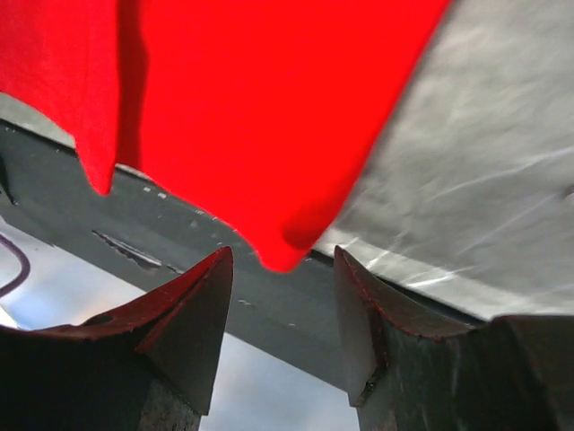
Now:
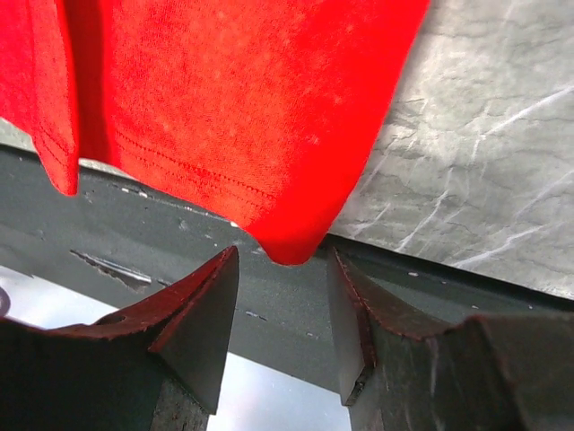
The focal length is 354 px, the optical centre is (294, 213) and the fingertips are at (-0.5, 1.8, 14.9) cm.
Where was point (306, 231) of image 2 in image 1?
[294, 244]
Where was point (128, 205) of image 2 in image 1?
[148, 201]
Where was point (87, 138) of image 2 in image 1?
[122, 149]
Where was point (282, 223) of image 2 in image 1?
[275, 237]
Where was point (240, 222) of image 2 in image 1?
[241, 229]
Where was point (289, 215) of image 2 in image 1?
[281, 232]
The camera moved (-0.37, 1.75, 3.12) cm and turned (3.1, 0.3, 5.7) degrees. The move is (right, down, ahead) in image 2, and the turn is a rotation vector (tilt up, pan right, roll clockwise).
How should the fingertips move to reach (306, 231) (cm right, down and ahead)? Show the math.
Match in image 1: (294, 244)
Lens distortion: small
Corrected for the turn = (294, 244) rotated by (-3.1, -0.3, -5.7) degrees = (296, 263)
Parallax in y = 263 - 231 = 32 px
Pixels from centre = 263 - 213 = 50 px
Depth = (focal length * move down - pixels from centre * move ahead) / parallax = (354 * 1.75 - 50 * 3.12) / 32 = (619.5 - 156) / 32 = 463.5 / 32 = 14.5 cm
Right of the camera = (x - centre x) * depth / focal length = (306 - 294) * 14.5 / 354 = 0.5 cm
Down from the camera = (y - centre y) * depth / focal length = (231 - 213) * 14.5 / 354 = 0.7 cm
From the fingertips = (right, down, depth) - fingertips = (0.5, 0.7, 14.5) - (-0.5, 1.8, 14.9) = (1.0, -1.1, -0.4) cm
Is that point where the fingertips would close? maybe
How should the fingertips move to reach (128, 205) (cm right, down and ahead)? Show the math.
Match in image 1: (148, 201)
Lens distortion: small
Corrected for the turn = (148, 201) rotated by (-3.1, -0.3, -5.7) degrees = (146, 235)
Parallax in y = 235 - 205 = 30 px
Pixels from centre = 235 - 213 = 22 px
Depth = (focal length * move down - pixels from centre * move ahead) / parallax = (354 * 1.75 - 22 * 3.12) / 30 = (619.5 - 68.64) / 30 = 550.86 / 30 = 18.4 cm
Right of the camera = (x - centre x) * depth / focal length = (128 - 294) * 18.4 / 354 = -8.6 cm
Down from the camera = (y - centre y) * depth / focal length = (205 - 213) * 18.4 / 354 = -0.4 cm
From the fingertips = (right, down, depth) - fingertips = (-8.6, -0.4, 18.4) - (-0.5, 1.8, 14.9) = (-8.1, -2.2, 3.5) cm
Is that point where the fingertips would close? no
